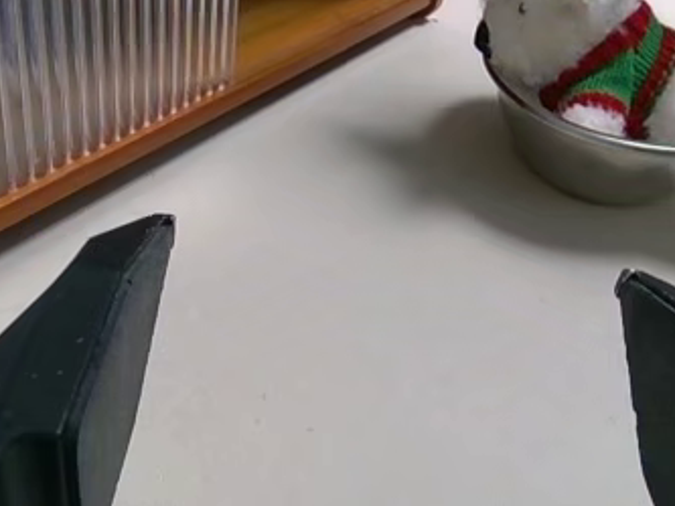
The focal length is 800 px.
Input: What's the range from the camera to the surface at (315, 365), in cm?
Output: Around 25.4 cm.
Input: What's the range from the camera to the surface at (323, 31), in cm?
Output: Around 42.0 cm.
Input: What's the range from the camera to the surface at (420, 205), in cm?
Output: Around 33.6 cm.
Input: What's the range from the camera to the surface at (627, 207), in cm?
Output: Around 35.2 cm.
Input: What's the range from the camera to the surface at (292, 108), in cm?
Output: Around 39.1 cm.
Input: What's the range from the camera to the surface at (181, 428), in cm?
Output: Around 22.9 cm.
